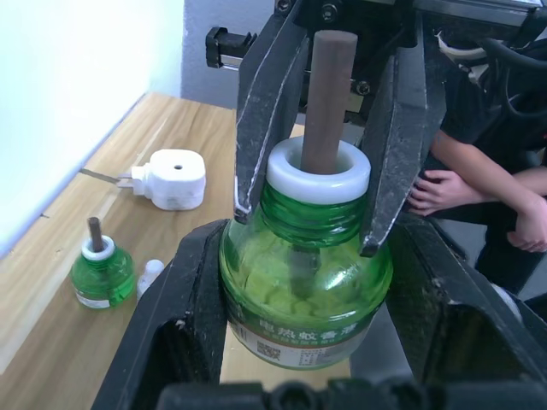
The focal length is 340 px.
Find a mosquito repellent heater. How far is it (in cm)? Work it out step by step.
Position in the image: (175, 177)
Endpoints: (161, 149), (161, 208)
Size in the image = 208 - 149 = 59 px
Physical size ≈ 5.9 cm
Depth = focal length · physical size / size in the image = 340 · 5.9 / 59 = 34.0 cm
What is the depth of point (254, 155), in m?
0.073
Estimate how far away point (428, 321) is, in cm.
6.4
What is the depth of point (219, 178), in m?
0.379
